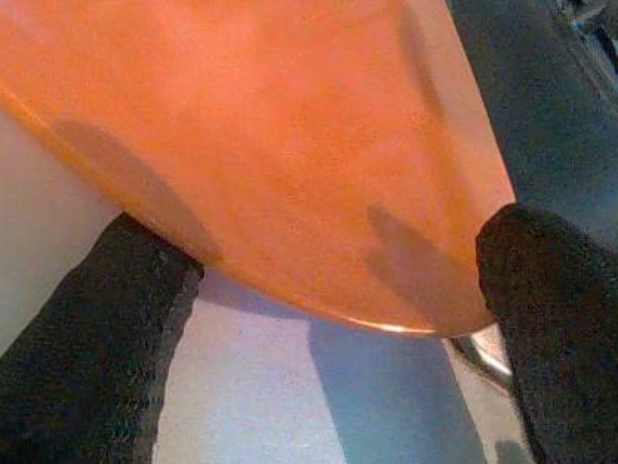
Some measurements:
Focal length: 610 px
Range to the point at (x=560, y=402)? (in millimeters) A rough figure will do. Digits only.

80

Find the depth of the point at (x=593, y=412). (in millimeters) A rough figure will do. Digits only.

73

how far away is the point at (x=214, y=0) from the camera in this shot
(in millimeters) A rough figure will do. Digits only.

143

